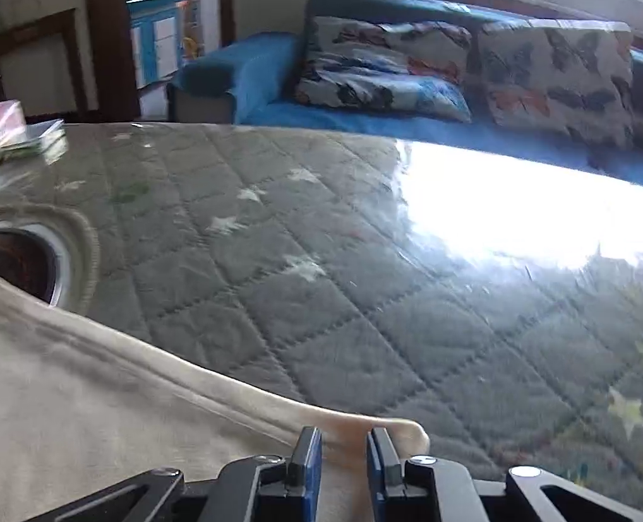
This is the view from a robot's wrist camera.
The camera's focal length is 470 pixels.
how far past pixel column 328, row 449 is pixel column 35, row 312, depth-wise
I need it in centimeters.
Relative to the camera, pixel column 35, row 312 is deeper than pixel column 328, row 449 by 7.3 cm.
how far past pixel column 146, row 129 is pixel column 138, row 33, depth-wise
I need it in centimeters.
Relative to the camera, pixel column 138, row 33 is deeper than pixel column 146, row 129 by 225.9 cm.
how far past pixel column 304, row 149 is pixel column 546, row 129, depth-wise
I need it in centimeters.
Relative to the camera, pixel column 546, row 129 is deeper than pixel column 304, row 149 by 111.4 cm.
